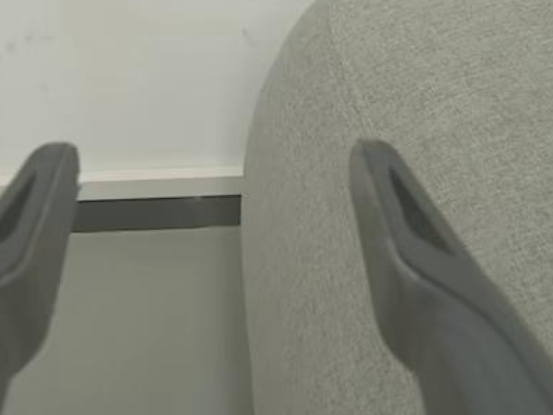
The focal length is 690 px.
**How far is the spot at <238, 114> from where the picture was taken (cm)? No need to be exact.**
56 centimeters.

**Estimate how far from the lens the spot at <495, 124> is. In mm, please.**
Estimated at 230 millimeters.

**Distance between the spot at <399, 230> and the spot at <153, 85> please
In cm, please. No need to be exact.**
Approximately 47 centimeters.

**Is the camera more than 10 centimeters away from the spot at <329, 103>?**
Yes.

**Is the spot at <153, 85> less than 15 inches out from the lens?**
No.

